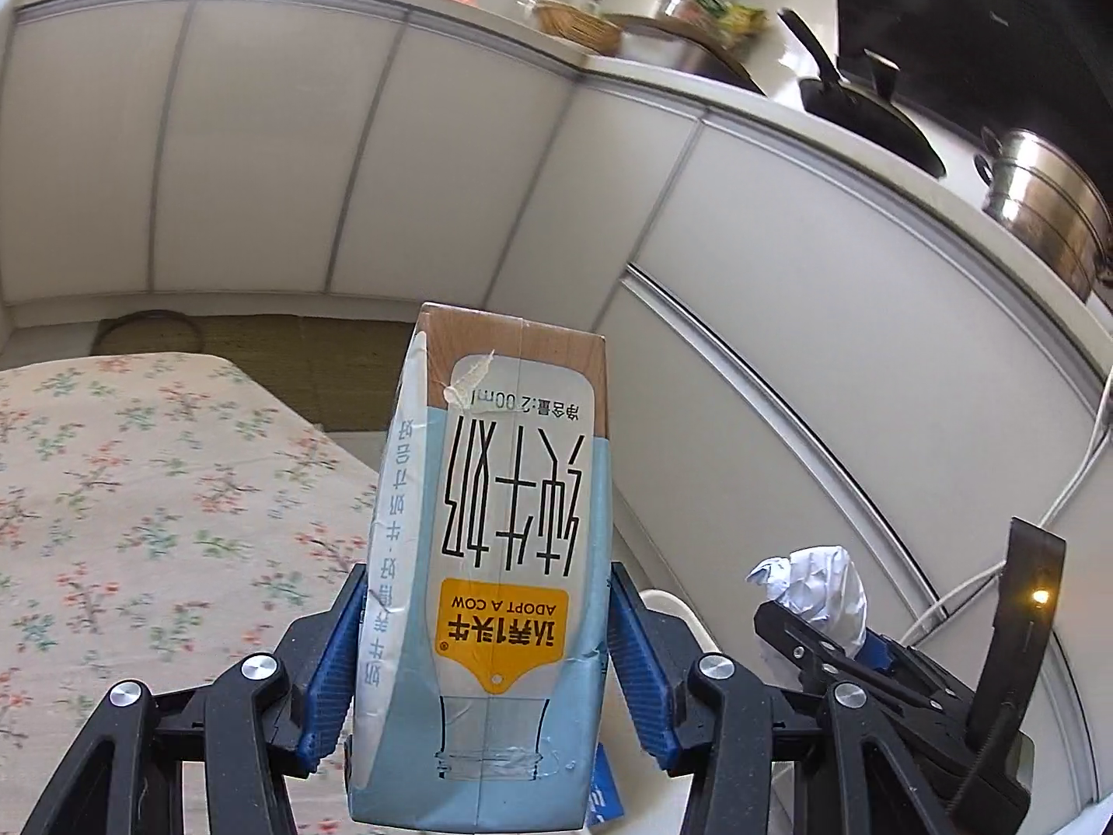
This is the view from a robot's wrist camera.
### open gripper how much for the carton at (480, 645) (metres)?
0.050 m

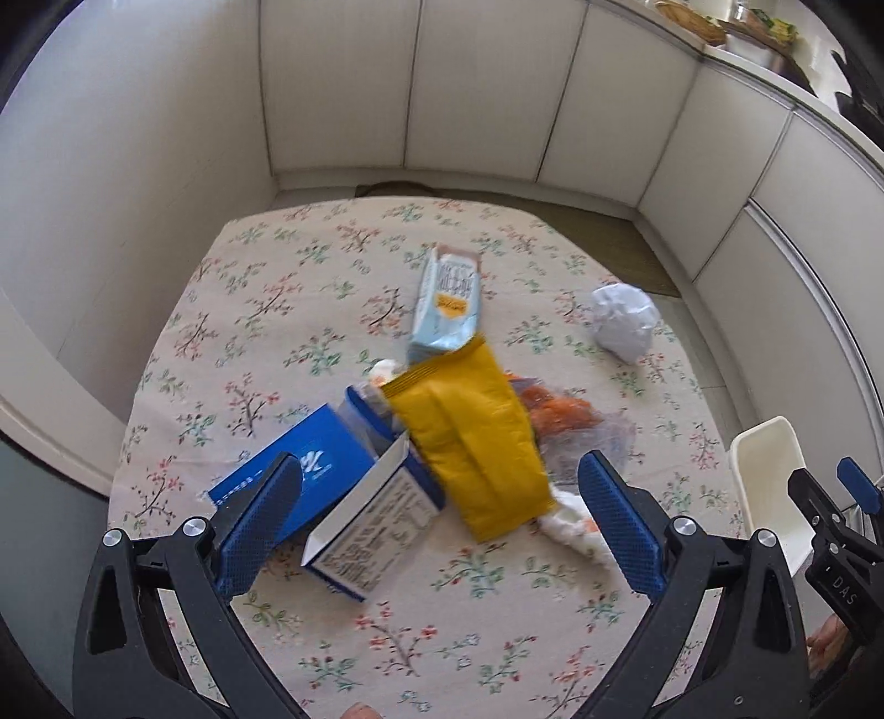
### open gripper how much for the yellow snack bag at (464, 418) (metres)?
0.071 m

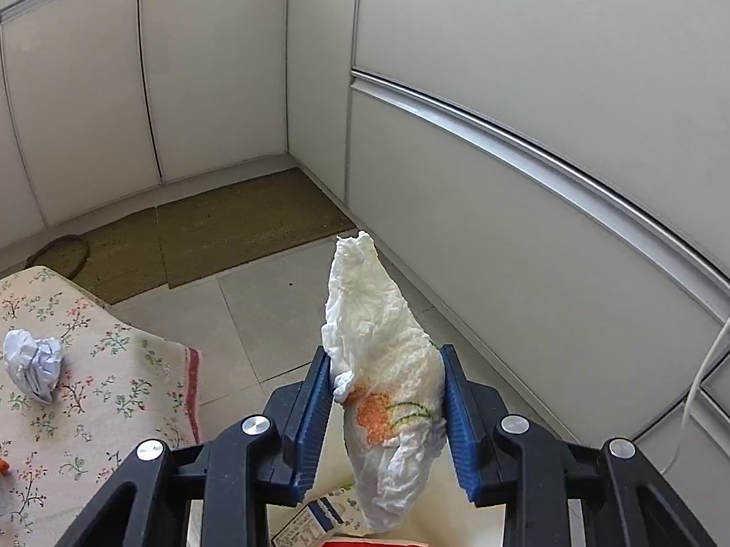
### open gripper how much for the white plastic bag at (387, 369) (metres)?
0.032 m

